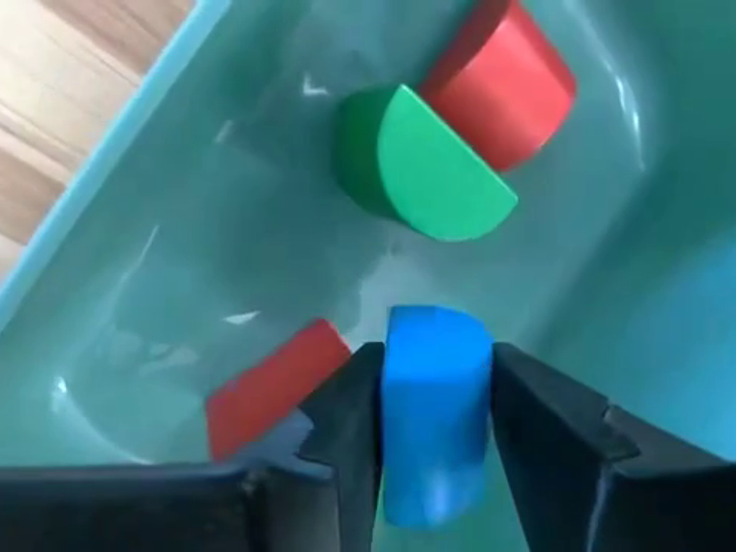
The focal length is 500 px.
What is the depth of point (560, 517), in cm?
7.1
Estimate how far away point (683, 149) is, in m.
0.15
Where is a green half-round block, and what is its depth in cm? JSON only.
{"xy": [427, 161], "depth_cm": 10.5}
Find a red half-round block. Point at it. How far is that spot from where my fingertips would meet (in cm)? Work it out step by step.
Where the fingertips would meet: pixel (444, 362), depth ≈ 10.9 cm
Red half-round block: pixel (509, 77), depth ≈ 11.8 cm
Ahead = object depth − fingertip depth = 11.8 − 10.9 = 0.9 cm
Right of the fingertips ≈ 1.6 cm
Down from the fingertips ≈ -6.6 cm
Total distance = √(ahead² + right² + down²) = √(0.9² + 1.6² + (-6.6)²) = 6.9 cm
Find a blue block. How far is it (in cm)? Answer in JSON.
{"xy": [433, 404], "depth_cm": 8.8}
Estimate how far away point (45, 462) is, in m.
0.12
